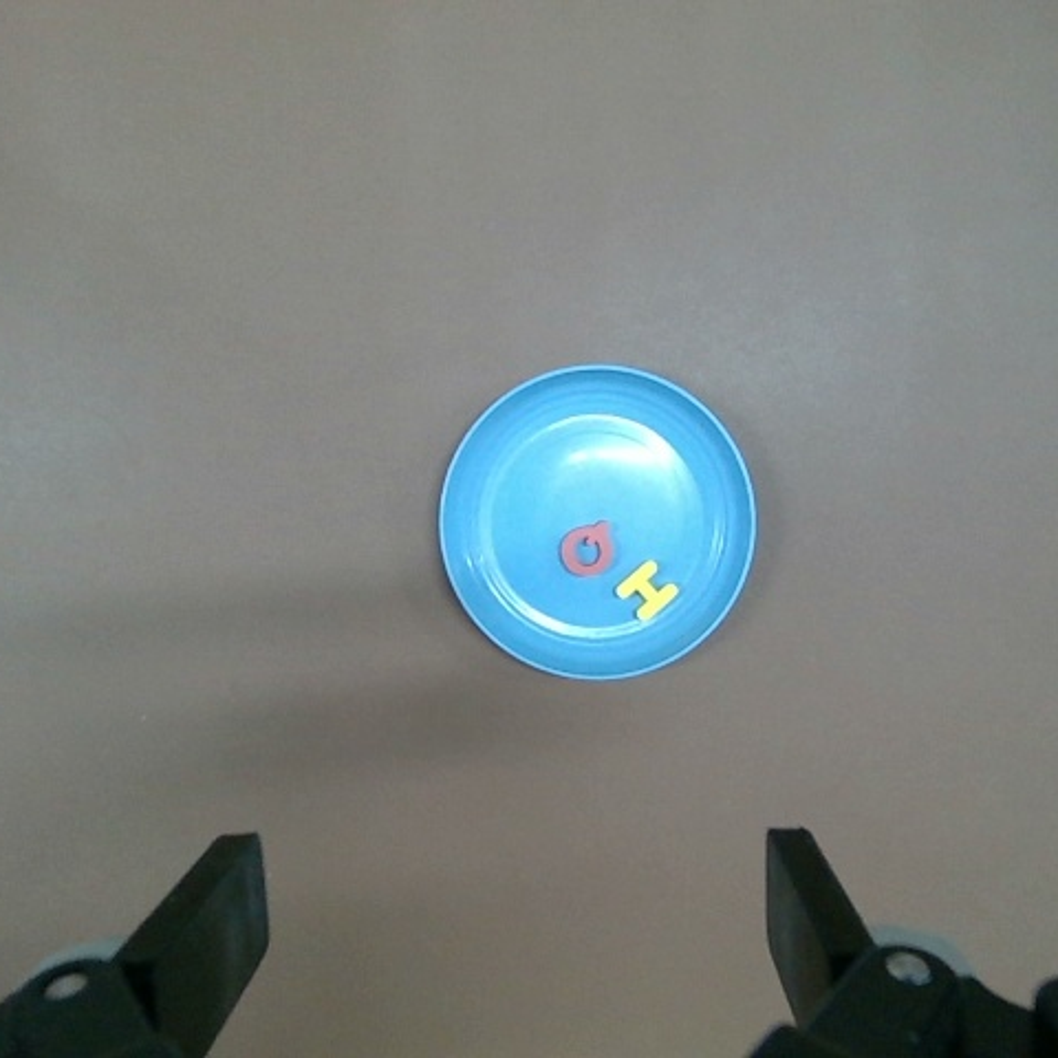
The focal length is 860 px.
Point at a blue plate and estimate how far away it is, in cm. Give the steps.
Position in the image: (596, 497)
Endpoints: (439, 522), (754, 522)
Size in the image = 754 − 439 = 315 px
Real size ≈ 19.7 cm
Depth = focal length × real size ÷ size in the image = 860 × 19.7 ÷ 315 = 53.8 cm
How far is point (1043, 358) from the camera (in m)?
0.55
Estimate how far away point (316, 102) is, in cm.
53.3
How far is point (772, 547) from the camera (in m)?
0.56
